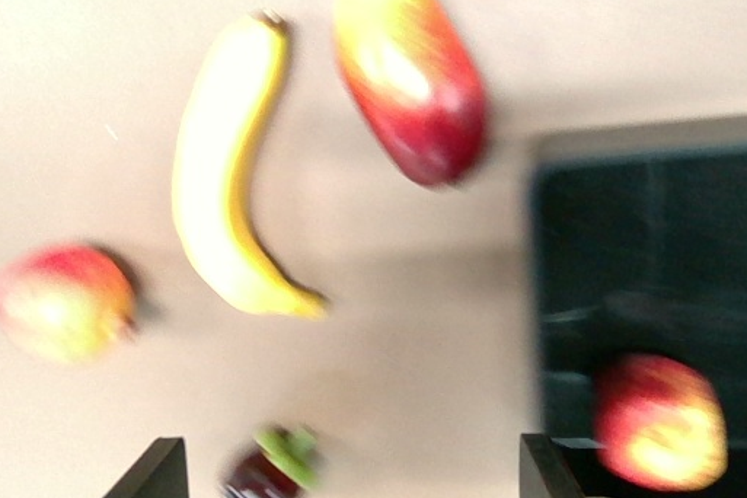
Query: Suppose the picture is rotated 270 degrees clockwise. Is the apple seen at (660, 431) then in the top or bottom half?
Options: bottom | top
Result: top
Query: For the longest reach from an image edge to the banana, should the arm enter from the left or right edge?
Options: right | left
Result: right
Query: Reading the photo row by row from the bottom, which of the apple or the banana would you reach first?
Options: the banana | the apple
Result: the apple
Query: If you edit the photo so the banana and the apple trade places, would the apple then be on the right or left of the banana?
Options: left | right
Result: left
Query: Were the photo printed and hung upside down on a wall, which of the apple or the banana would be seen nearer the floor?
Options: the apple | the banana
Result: the banana
